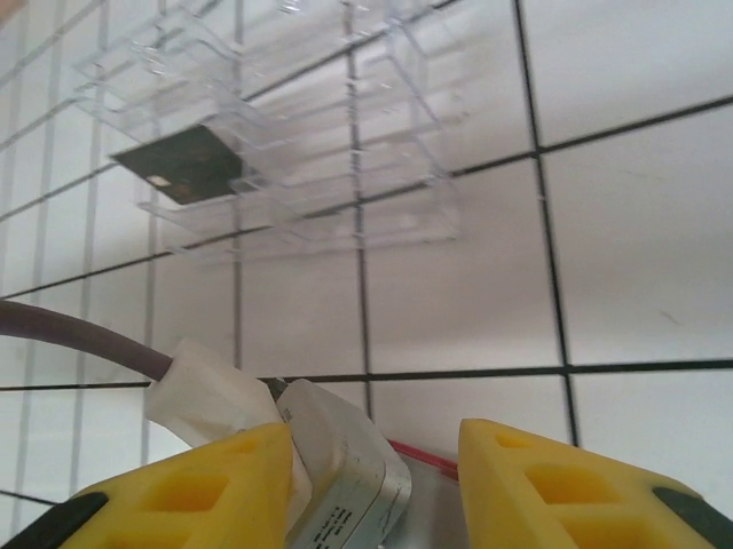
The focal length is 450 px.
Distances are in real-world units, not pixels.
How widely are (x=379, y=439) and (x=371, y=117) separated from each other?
0.648 feet

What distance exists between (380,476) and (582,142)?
17.2 cm

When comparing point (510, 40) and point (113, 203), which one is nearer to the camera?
point (510, 40)

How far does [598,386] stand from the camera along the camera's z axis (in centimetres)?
18.4

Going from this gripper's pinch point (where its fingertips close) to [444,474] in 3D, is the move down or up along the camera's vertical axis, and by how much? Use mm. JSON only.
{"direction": "down", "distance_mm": 56}

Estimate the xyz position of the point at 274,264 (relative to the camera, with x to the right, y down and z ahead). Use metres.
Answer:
(-0.059, -0.009, 0.290)

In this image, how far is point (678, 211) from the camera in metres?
0.178

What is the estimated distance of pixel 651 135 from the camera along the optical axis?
186mm

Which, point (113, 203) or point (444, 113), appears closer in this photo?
point (444, 113)

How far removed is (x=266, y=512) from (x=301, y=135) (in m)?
0.257

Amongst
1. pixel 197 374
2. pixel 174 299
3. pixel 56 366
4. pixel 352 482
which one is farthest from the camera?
pixel 56 366

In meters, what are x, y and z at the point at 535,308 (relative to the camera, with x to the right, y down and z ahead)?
(0.076, 0.013, 0.202)

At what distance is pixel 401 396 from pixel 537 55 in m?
0.180

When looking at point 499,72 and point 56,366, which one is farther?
point 56,366

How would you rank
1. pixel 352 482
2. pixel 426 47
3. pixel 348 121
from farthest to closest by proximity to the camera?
1. pixel 348 121
2. pixel 426 47
3. pixel 352 482

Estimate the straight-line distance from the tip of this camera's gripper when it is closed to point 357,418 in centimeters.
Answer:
3.5

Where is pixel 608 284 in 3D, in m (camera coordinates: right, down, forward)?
(0.101, 0.002, 0.187)

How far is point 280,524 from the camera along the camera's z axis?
0.266ft

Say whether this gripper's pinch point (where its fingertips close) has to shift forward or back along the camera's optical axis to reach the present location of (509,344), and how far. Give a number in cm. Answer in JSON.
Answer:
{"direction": "forward", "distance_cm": 11.3}

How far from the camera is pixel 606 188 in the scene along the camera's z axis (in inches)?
7.57

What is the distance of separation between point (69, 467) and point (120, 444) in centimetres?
7.9

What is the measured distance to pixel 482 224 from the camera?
0.721 feet

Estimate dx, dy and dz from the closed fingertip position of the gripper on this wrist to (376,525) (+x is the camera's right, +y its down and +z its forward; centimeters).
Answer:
(0.0, 2.2, 1.0)

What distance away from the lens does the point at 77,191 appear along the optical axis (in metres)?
0.446

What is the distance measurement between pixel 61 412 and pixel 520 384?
0.409 metres

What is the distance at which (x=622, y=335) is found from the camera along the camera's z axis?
0.182 m

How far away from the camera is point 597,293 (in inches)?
7.45
